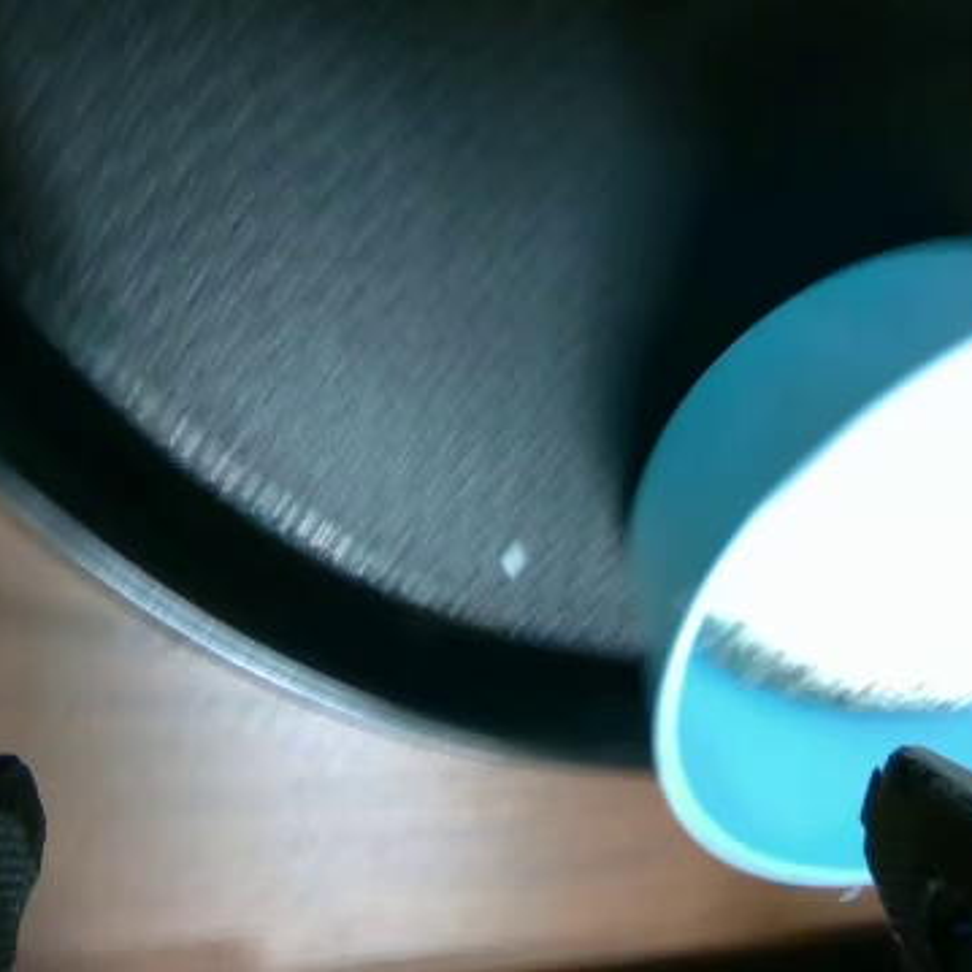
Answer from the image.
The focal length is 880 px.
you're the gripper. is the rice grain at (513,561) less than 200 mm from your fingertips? Yes
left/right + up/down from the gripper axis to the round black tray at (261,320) 29 mm to the left; 35 mm up
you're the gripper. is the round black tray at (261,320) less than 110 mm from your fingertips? Yes
